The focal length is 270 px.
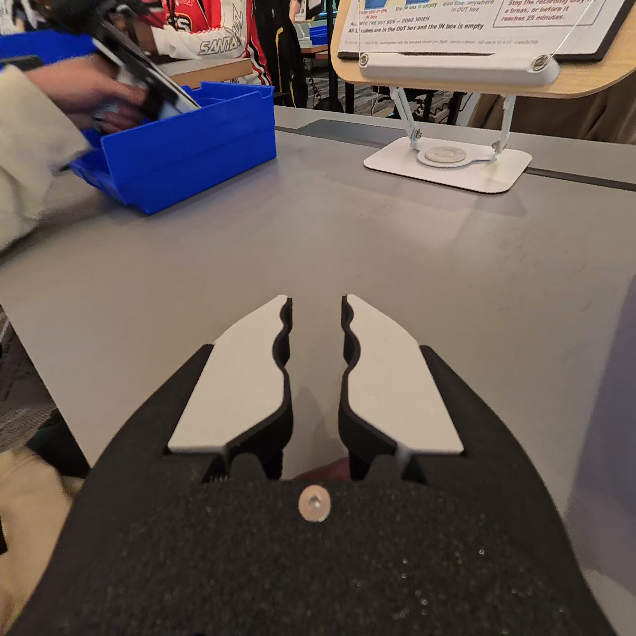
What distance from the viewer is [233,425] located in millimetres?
67

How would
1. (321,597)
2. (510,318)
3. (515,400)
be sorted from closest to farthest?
(321,597) → (515,400) → (510,318)

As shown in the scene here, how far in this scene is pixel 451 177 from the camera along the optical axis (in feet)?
1.287

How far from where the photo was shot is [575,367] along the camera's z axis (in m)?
0.190

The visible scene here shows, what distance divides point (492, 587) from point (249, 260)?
30.4 cm

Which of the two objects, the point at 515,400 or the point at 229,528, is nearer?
the point at 229,528

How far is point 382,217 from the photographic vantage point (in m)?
0.343

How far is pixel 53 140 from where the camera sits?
1.081 ft

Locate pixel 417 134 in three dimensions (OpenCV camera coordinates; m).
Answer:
(0.173, -0.320, 0.465)

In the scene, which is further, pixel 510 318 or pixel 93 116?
pixel 93 116

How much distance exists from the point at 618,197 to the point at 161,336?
54.6cm

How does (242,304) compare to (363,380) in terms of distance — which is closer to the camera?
(363,380)

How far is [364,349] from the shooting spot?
9.2cm

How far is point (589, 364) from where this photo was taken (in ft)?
0.627

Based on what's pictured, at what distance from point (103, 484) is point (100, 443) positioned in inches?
6.65

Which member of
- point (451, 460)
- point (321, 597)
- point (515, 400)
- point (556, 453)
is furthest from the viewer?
point (515, 400)

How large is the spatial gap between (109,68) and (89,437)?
44.5 cm

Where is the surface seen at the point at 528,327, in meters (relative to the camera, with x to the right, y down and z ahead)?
(0.171, 0.007, 0.216)

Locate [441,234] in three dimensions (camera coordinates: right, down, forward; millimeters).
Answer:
(142, -97, 309)

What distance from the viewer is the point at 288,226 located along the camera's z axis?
34.6 centimetres

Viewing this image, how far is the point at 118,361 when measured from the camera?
223 millimetres

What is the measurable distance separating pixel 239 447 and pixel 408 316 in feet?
0.651

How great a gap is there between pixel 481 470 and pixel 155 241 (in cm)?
40.0
